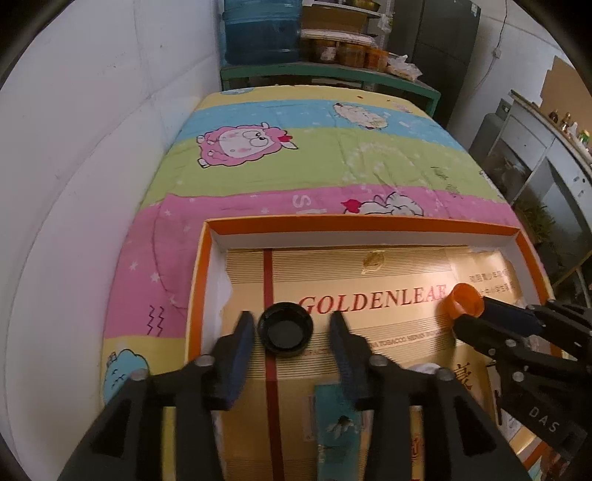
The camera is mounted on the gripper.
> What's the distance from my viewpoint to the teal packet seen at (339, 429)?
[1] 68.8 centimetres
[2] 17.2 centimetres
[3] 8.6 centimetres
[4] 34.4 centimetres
[3] 8.6 centimetres
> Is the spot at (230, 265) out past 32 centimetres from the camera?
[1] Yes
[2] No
[2] No
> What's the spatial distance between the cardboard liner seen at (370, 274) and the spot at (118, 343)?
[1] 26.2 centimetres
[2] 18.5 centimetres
[2] 18.5 centimetres
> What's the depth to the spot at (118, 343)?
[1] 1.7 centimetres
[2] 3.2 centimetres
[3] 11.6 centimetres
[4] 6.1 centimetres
[3] 11.6 centimetres
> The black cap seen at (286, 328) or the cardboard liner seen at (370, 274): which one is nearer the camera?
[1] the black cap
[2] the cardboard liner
[1] the black cap
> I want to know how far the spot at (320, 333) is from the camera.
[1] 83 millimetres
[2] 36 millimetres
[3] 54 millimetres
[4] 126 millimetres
[4] 126 millimetres
